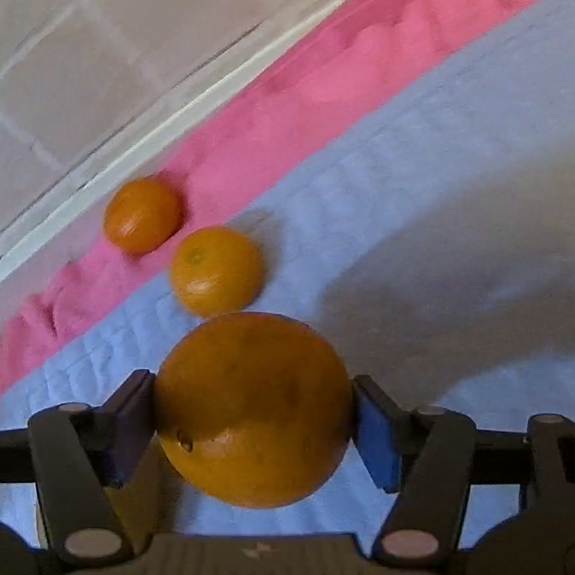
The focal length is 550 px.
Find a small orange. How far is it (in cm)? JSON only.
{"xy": [145, 214], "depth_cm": 27.5}
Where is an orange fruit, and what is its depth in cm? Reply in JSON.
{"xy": [254, 394], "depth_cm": 11.5}
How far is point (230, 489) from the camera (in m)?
0.12
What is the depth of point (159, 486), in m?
0.21
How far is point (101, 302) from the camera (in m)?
0.28
